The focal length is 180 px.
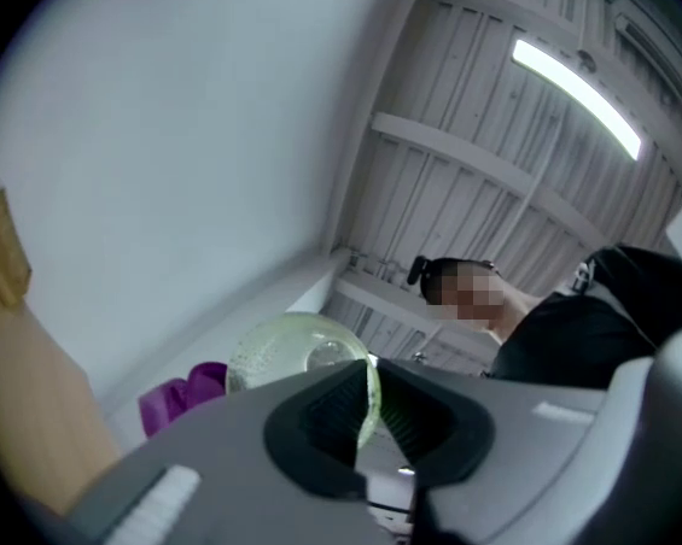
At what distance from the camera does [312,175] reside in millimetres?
1064

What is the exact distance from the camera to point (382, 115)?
101.2 centimetres

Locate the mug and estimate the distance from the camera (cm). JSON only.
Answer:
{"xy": [290, 349], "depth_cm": 12.4}

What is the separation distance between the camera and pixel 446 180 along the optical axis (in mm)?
1228

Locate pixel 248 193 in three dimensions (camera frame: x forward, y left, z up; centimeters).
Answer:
(74.8, 42.5, 35.3)

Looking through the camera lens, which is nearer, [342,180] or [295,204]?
[295,204]

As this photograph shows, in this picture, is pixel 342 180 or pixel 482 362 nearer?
pixel 342 180

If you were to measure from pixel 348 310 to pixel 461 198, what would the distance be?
181.0 centimetres

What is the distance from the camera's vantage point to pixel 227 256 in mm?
820

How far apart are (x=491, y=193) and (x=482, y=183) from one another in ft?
0.38

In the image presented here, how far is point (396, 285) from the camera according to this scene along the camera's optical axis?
1.88 metres

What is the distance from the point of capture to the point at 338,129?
1.00 meters

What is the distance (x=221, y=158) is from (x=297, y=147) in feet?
1.39

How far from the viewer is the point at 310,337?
0.12 m

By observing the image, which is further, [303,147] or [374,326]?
[374,326]

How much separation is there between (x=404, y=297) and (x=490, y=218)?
1.10 meters

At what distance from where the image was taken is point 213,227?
2.228ft

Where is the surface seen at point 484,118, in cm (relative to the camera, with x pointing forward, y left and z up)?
(85.6, -104.7, 117.5)
